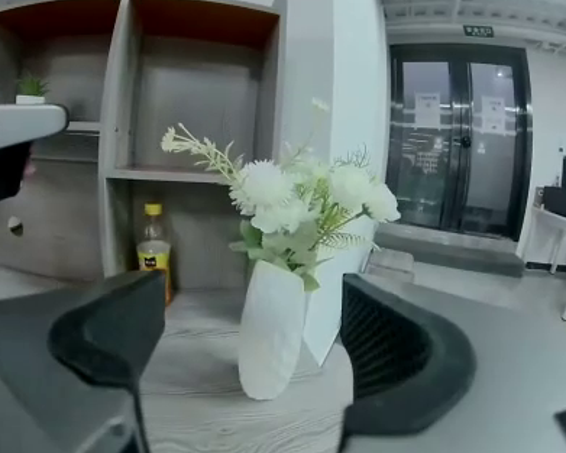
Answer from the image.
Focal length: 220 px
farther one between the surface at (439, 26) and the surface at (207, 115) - the surface at (439, 26)
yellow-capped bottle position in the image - (154, 248)
